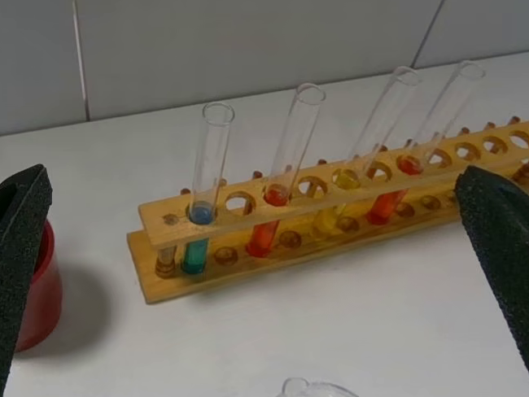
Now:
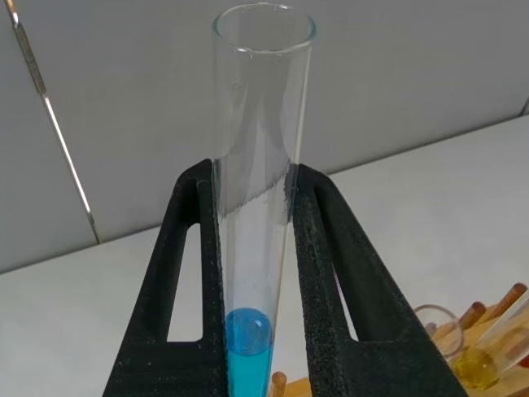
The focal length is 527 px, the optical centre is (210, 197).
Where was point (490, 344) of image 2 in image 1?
[357, 168]
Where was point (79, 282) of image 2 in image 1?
[71, 145]
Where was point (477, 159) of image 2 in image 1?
[373, 93]
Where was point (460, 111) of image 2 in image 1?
[364, 56]
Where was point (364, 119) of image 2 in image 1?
[293, 49]
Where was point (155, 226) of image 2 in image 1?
[131, 114]
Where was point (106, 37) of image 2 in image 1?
out of view
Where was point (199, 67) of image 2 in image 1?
out of view
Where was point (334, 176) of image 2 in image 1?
[269, 94]
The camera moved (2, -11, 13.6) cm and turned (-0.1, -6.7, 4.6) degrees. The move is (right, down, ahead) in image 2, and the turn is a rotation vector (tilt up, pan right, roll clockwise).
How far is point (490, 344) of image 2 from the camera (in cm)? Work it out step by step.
Match in image 1: (357, 168)
Lens distortion: small
Corrected for the turn = (357, 168) rotated by (0.1, 6.7, -4.6) degrees = (423, 151)
Shift in y = 151 − 344 = -193 px
Pixels from centre = 151 − 197 = -46 px
Depth = (focal length × move down − pixels from centre × move ahead) / shift = (527 × (-11) − (-46) × 13.6) / (-193) = (-5797 − (-625.6)) / (-193) = -5171.4 / (-193) = 26.8 cm
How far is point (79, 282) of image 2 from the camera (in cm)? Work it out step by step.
Match in image 1: (71, 145)
Lens distortion: small
Corrected for the turn = (71, 145) rotated by (0.1, 6.7, -4.6) degrees = (132, 154)
Shift in y = 154 − 282 = -128 px
Pixels from centre = 154 − 197 = -43 px
Depth = (focal length × move down − pixels from centre × move ahead) / shift = (527 × (-11) − (-43) × 13.6) / (-128) = (-5797 − (-584.8)) / (-128) = -5212.2 / (-128) = 40.7 cm
